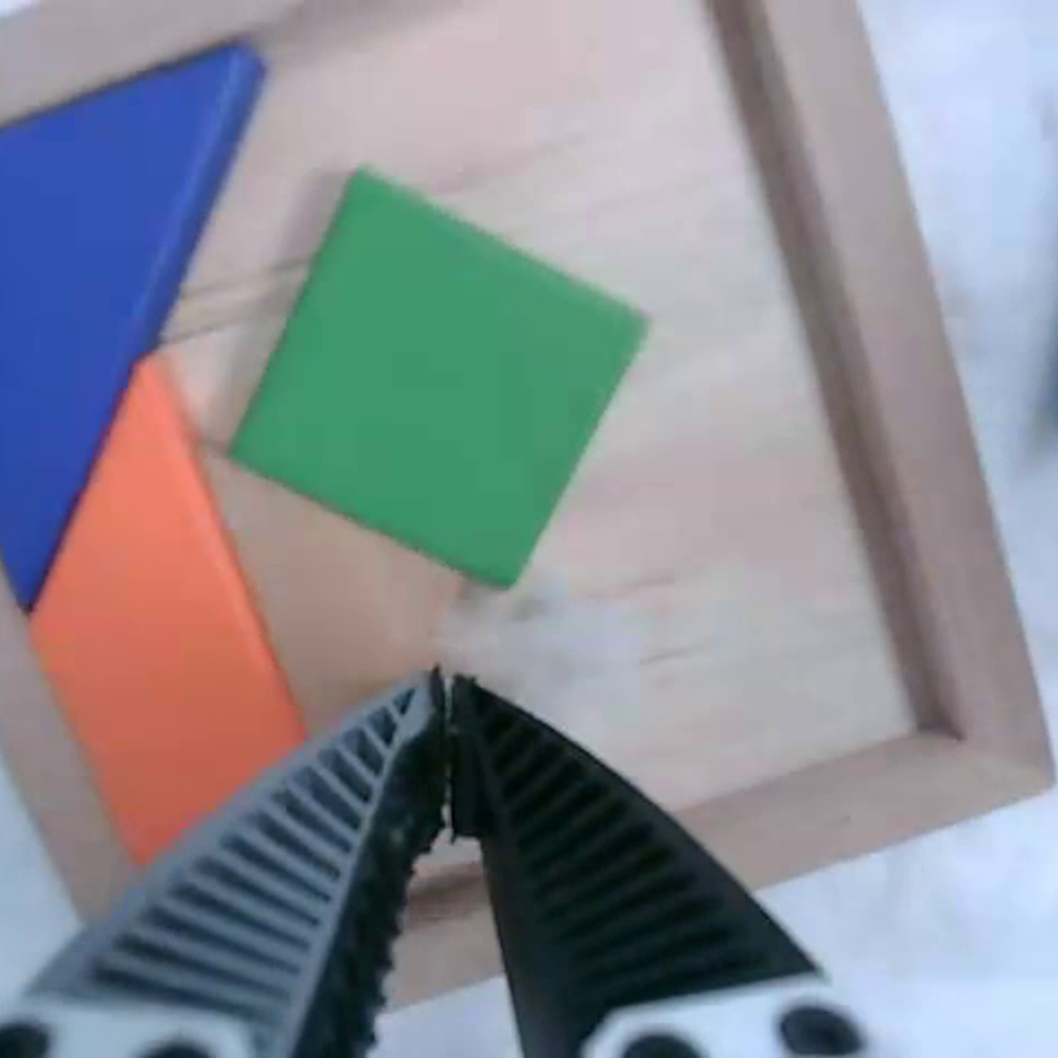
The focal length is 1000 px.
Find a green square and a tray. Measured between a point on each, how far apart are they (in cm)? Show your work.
Green square: at (437, 375), depth ≈ 11.7 cm
Tray: at (854, 329), depth ≈ 11.6 cm
Difference across the image ≈ 4.8 cm
Depth difference = 11.7 - 11.6 = 0.1 cm
Total distance = sqrt(difference across the image^2 + depth difference^2) = sqrt(4.8^2 + 0.1^2) = 4.8 cm
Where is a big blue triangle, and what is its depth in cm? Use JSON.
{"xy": [36, 265], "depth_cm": 11.4}
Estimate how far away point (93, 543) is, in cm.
12.3
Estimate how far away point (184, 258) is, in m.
0.12
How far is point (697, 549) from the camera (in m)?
0.13
